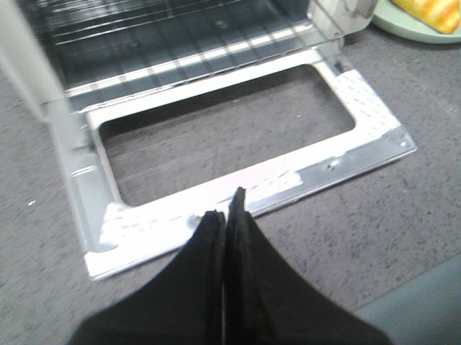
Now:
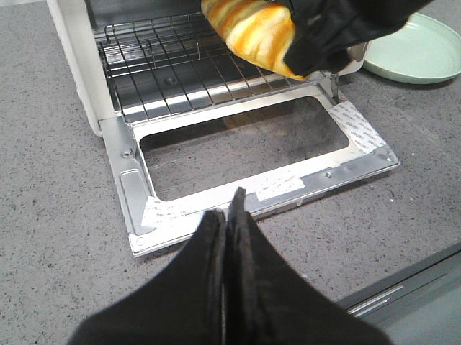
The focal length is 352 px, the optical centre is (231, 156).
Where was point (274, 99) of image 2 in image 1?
[264, 69]
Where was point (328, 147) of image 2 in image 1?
[330, 126]
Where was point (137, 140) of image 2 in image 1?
[95, 128]
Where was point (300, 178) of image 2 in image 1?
[297, 172]
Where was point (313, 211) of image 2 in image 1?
[313, 208]
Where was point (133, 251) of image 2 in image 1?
[90, 276]
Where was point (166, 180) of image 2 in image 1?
[135, 175]
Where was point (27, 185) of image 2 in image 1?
out of view
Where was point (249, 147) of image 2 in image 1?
[235, 129]
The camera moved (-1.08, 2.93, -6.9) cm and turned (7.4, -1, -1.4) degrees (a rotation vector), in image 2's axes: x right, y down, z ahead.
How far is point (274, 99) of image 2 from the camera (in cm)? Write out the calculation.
In image 1: (264, 69)
Lens distortion: small
Without the rotation = (264, 69) rotated by (-7.4, 1, 1.4) degrees = (271, 117)
Parallax in y = 117 - 99 = 18 px
Pixels from centre = 117 - 156 = -39 px
Depth = (focal length · move down - pixels from centre · move ahead) / parallax = (352 · 2.93 - (-39) · (-6.9)) / 18 = (1031.36 - 269.1) / 18 = 762.26 / 18 = 42.3 cm
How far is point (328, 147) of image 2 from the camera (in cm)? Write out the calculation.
In image 1: (330, 126)
Lens distortion: small
Without the rotation = (330, 126) rotated by (-7.4, 1, 1.4) degrees = (337, 174)
Parallax in y = 174 - 147 = 27 px
Pixels from centre = 174 - 156 = 18 px
Depth = (focal length · move down - pixels from centre · move ahead) / parallax = (352 · 2.93 - 18 · (-6.9)) / 27 = (1031.36 - (-124.2)) / 27 = 1155.56 / 27 = 42.8 cm
